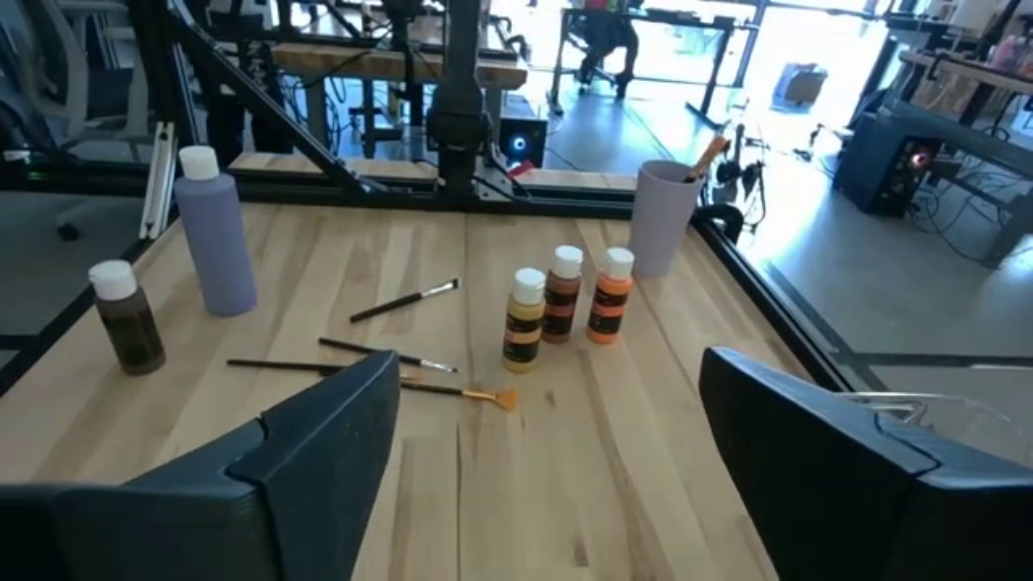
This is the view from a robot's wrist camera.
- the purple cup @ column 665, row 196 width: 6.3 cm
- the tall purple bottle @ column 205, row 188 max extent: 16.5 cm
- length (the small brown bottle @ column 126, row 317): 10.1 cm
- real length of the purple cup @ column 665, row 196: 14.1 cm
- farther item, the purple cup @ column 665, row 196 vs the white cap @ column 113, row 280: the purple cup
